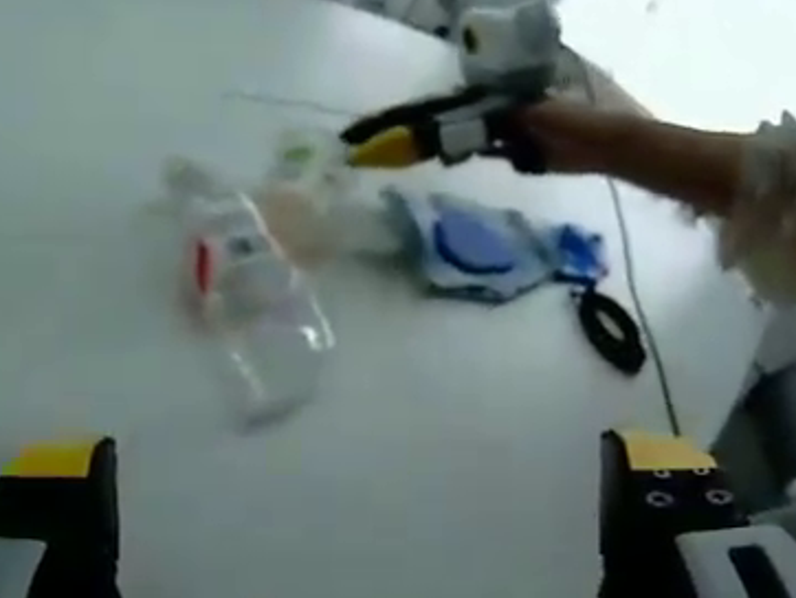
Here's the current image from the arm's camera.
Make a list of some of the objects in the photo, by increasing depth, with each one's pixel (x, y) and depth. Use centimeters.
- clear plastic bottle: [267, 346], 27.5 cm
- blue wipes packet: [460, 249], 42.7 cm
- black tape ring: [607, 326], 47.9 cm

